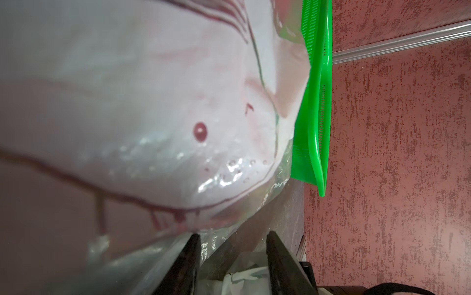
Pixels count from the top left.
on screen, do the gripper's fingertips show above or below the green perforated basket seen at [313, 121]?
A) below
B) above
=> A
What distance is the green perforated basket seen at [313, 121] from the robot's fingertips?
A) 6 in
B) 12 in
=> A
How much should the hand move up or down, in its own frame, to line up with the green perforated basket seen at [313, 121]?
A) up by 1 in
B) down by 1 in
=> A
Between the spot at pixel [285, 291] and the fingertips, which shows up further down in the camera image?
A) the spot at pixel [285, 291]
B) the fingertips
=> A
